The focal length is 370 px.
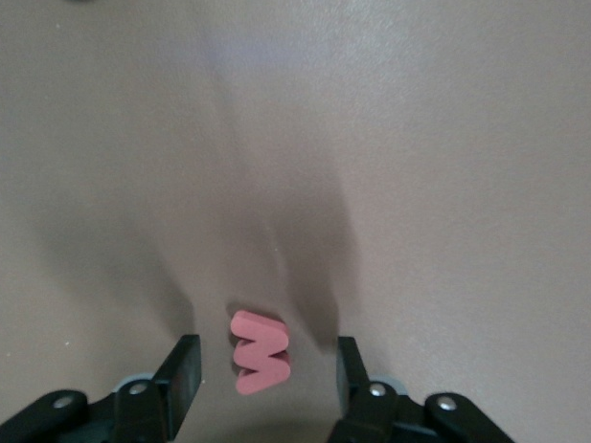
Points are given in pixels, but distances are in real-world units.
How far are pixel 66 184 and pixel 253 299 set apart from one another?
91mm

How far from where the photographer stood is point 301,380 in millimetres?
165

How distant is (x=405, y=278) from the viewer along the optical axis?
0.517 ft

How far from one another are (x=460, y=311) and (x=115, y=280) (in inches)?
5.88

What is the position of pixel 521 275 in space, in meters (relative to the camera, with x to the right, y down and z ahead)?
(0.097, 0.023, 0.157)

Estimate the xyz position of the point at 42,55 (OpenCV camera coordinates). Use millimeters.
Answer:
(-99, -65, 143)

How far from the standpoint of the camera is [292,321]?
0.161 m

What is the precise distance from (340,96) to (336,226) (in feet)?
0.171

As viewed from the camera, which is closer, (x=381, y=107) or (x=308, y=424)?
(x=381, y=107)

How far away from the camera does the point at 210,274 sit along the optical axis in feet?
0.517

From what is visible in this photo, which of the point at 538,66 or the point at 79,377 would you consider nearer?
the point at 538,66

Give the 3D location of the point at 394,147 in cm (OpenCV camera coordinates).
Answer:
(4.0, -3.0, 14.9)

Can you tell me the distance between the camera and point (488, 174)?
15.0 cm

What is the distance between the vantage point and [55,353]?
0.164 meters

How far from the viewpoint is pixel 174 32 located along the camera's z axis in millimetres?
142

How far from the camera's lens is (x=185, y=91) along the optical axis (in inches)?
5.73

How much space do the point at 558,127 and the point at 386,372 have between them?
0.125 m

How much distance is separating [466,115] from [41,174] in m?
0.174

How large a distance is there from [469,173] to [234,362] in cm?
12.9

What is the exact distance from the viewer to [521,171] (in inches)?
5.91
